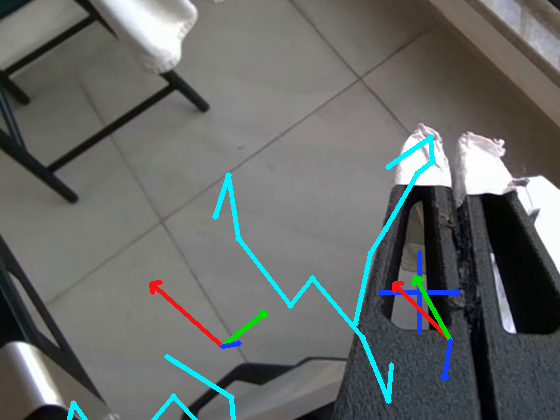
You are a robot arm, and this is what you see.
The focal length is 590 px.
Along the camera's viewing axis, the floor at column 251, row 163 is 1.3 m out.
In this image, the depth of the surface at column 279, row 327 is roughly 1.2 m.
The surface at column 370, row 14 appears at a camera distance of 1.3 m.
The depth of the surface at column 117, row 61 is 1.5 m.
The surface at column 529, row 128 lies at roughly 1.1 m from the camera.
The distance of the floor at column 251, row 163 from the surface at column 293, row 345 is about 0.4 m.
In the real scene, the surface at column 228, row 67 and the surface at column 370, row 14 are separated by 0.4 m, point to point.
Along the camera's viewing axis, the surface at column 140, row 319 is 1.3 m out.
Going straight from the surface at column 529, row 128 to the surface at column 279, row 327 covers 0.6 m.
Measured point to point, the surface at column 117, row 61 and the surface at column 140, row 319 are 0.6 m apart.
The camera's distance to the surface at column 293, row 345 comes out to 1.2 m.
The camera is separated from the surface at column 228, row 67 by 1.4 m.
